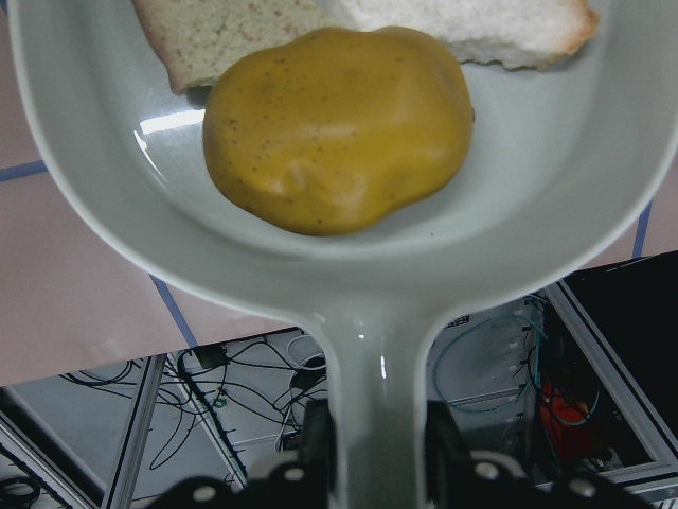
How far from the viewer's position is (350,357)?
144mm

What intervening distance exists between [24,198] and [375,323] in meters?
0.381

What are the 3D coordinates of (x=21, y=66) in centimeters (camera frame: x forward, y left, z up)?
(13.9, 9.1, 5.4)

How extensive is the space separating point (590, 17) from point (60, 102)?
0.608 feet

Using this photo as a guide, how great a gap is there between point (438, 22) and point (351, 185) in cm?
9.5

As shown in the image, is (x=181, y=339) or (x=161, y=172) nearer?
(x=161, y=172)

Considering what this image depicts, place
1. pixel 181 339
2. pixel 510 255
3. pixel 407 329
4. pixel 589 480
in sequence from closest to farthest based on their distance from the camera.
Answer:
pixel 589 480 → pixel 407 329 → pixel 510 255 → pixel 181 339

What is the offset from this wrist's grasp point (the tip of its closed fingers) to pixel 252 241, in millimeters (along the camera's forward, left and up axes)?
(31, 46, 63)

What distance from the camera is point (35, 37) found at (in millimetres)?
147

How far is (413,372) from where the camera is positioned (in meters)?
0.137

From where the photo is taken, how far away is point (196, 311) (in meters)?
0.495

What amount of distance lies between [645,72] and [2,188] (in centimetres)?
44.5

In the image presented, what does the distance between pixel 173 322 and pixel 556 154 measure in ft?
1.369

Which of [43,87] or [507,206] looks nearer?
[43,87]

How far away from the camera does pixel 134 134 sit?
0.608 feet

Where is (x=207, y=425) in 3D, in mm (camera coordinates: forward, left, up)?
(1721, 468, -597)

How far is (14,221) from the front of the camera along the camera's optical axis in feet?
1.371

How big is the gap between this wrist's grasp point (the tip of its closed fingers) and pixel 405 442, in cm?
3.1

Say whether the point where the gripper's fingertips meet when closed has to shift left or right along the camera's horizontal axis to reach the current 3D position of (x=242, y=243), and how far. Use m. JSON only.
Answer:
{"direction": "left", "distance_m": 0.050}

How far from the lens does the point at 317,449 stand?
0.416 ft

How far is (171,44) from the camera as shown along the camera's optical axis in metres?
0.176

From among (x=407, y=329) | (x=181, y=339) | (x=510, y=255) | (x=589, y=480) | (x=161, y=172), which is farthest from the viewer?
(x=181, y=339)

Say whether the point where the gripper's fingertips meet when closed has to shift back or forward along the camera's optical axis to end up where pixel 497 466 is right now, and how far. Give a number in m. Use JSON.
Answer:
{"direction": "back", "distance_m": 0.046}

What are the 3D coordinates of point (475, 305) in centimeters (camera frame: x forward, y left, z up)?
(14.5, -3.9, -1.5)

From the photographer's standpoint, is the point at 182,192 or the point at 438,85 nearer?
the point at 438,85

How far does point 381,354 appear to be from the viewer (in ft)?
0.474

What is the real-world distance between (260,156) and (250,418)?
1.704 m
